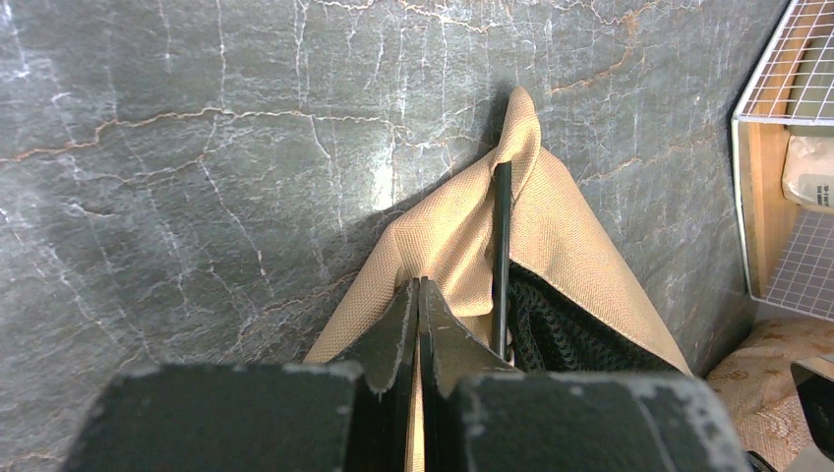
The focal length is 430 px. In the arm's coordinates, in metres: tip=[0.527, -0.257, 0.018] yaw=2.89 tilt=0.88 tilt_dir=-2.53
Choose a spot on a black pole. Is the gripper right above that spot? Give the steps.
Black pole: at (502, 256)
Going straight down, the gripper lands at: (408, 285)
Error right in the picture ≈ 0.032 m
Error up in the picture ≈ 0.009 m
Picture right, in the arm's axes = (cos(yaw), sin(yaw)) = (cos(2.89), sin(2.89)) = (-0.969, 0.249)
Picture up, in the arm's axes = (-sin(yaw), cos(yaw)) = (-0.249, -0.969)
Move = error right · picture right + error up · picture up = 0.032 · (-0.969, 0.249) + 0.009 · (-0.249, -0.969) = (-0.033, -0.001) m
Goal = tip + move = (0.527, -0.257) + (-0.033, -0.001) = (0.494, -0.258) m
Distance to move = √((-0.033)² + (-0.001)²) = 0.033 m
Lined up (within 0.02 m)? 0.033 ≥ 0.02, so no
